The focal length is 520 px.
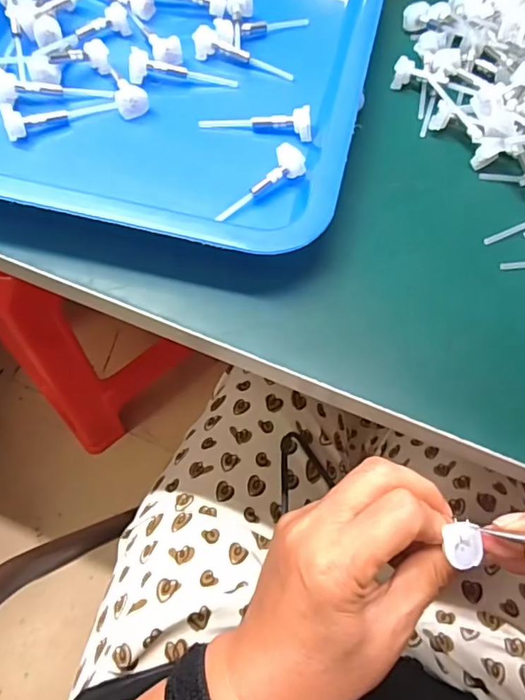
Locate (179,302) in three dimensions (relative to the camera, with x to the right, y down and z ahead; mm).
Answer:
(-43, -25, 274)

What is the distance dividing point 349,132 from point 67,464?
888mm

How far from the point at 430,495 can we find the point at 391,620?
0.185 ft

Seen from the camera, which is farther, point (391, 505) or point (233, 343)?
point (233, 343)

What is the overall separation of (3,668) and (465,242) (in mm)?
965

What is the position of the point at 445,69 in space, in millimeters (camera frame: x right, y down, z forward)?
(121, -186, 345)

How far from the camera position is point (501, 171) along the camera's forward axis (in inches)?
12.68

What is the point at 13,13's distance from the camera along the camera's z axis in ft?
1.107

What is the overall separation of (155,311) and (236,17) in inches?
8.48

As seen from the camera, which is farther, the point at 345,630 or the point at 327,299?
the point at 327,299

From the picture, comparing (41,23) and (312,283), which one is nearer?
(312,283)

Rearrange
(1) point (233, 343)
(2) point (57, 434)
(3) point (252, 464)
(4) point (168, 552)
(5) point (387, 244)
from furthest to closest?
(2) point (57, 434)
(3) point (252, 464)
(4) point (168, 552)
(5) point (387, 244)
(1) point (233, 343)

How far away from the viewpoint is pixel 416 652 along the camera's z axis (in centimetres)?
38.5

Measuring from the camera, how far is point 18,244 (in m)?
0.287

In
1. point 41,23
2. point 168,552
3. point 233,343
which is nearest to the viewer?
point 233,343

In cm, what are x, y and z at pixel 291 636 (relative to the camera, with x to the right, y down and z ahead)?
(1.2, 11.8, 21.5)

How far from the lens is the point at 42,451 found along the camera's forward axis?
3.321 feet

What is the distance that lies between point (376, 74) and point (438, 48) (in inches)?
1.77

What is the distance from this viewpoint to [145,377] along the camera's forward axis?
34.59 inches

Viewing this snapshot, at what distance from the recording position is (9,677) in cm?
85.3

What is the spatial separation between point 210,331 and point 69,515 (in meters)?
0.823

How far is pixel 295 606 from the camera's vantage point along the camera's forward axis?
8.44 inches

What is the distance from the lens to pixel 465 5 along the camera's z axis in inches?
14.43
